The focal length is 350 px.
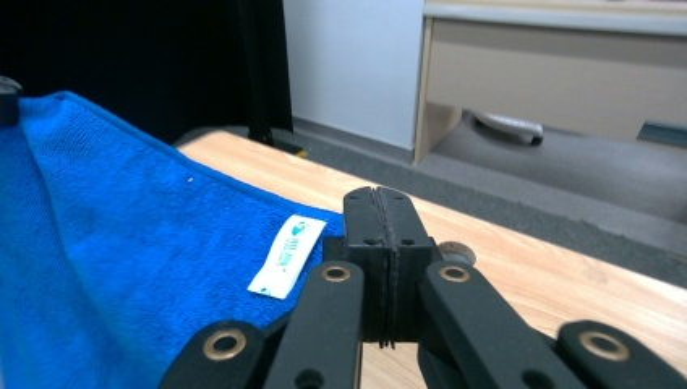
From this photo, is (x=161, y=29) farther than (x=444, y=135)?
No

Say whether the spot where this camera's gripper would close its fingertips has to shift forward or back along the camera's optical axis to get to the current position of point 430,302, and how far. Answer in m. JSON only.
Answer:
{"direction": "back", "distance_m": 0.045}

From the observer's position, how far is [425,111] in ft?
5.240

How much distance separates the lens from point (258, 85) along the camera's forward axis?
66.97 inches

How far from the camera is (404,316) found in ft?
0.264

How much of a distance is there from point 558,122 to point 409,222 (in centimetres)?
147.7

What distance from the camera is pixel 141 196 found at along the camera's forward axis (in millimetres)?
199

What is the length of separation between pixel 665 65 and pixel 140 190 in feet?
4.676

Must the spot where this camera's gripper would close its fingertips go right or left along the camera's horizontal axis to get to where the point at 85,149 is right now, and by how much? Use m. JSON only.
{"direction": "left", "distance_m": 0.163}

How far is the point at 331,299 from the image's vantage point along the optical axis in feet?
0.204

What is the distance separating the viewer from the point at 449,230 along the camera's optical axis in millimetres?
471

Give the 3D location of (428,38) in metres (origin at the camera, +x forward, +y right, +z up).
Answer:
(1.417, 0.346, 0.630)

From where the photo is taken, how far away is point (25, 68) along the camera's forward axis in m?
1.052

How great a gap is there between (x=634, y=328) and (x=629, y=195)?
1.445 meters

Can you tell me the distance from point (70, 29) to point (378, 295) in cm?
145.5

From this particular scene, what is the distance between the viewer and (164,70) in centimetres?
140.9

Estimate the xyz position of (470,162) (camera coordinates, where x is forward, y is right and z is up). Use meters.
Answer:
(1.715, 0.623, 0.152)

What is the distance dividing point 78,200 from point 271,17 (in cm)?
160.2

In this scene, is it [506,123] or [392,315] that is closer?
[392,315]

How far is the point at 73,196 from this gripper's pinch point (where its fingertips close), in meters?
0.187

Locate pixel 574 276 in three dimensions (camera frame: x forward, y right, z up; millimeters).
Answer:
(400, 265, -94)

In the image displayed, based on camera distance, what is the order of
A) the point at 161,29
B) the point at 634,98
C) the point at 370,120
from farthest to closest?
1. the point at 370,120
2. the point at 161,29
3. the point at 634,98

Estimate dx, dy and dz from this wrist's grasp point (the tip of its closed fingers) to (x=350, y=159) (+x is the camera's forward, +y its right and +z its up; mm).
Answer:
(1665, 31, 180)

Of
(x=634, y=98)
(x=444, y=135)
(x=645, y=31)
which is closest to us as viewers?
(x=645, y=31)

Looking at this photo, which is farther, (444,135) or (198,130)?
(444,135)

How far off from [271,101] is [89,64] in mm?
797

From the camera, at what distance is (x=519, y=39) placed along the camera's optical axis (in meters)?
1.245
